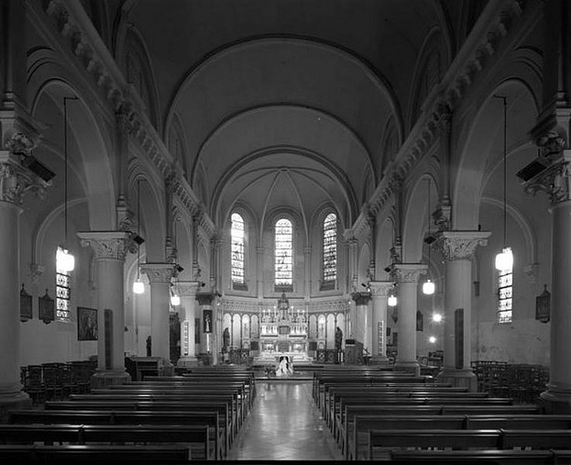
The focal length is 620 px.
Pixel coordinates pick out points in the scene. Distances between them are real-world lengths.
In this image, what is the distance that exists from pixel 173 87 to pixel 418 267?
1067 cm

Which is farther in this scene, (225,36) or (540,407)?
(225,36)

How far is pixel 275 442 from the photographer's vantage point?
39.8ft

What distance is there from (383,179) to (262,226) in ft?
69.3

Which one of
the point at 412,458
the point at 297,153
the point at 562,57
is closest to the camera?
the point at 412,458

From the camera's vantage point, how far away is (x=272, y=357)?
110 feet

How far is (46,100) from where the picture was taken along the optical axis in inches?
637

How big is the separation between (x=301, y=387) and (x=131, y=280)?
15.6 metres

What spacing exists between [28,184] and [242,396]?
7.18 metres

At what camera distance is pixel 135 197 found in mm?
21312

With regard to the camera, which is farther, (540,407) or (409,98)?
(409,98)

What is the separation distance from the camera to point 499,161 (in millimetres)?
19703

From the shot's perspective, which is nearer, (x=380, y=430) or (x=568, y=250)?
(x=380, y=430)

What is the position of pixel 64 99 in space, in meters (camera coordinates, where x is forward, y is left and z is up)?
(13.01, 4.61, 2.76)

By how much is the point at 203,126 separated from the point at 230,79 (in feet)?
9.83

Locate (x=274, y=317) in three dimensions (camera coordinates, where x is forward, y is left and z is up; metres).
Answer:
(37.84, 0.65, -5.16)

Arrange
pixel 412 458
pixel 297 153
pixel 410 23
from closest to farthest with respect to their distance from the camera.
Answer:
1. pixel 412 458
2. pixel 410 23
3. pixel 297 153

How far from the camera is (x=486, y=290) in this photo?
28.4m

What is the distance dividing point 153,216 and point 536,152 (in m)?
12.8

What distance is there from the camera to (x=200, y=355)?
31.1 metres

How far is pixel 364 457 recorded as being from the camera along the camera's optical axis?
31.5 ft

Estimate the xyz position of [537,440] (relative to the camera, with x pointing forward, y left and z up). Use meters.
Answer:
(6.99, -2.82, -2.33)

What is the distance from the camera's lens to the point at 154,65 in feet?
68.4
